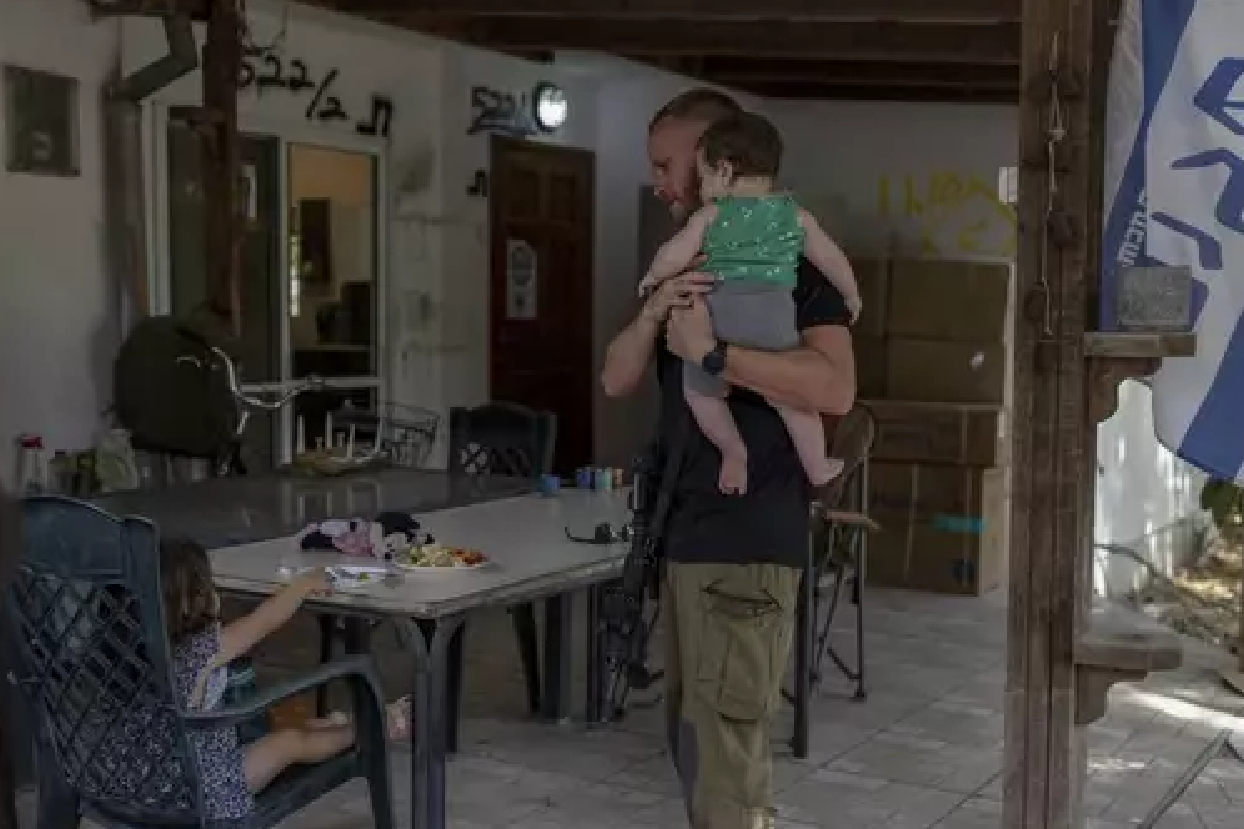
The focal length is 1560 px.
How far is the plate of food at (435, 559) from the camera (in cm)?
336.9
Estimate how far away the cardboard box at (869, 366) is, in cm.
786.3
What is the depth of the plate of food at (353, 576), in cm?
316.2
